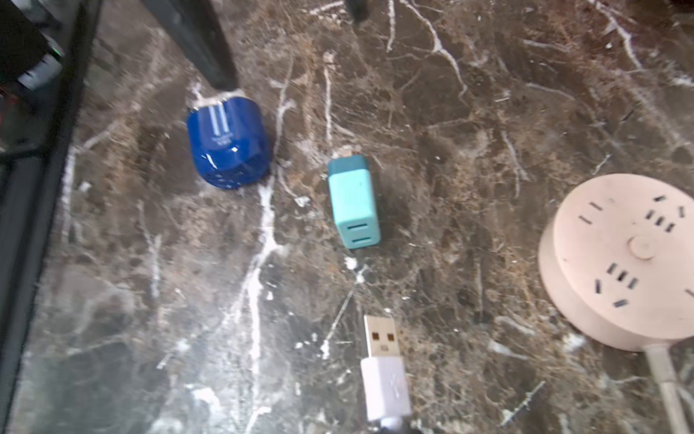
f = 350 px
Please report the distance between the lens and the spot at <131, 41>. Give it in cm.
approx. 41.1 centimetres
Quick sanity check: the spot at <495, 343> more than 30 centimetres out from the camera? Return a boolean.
false
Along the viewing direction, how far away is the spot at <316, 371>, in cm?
approx. 21.3 centimetres
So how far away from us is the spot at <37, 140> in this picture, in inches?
approx. 13.4 inches
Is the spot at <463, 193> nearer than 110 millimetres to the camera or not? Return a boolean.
false
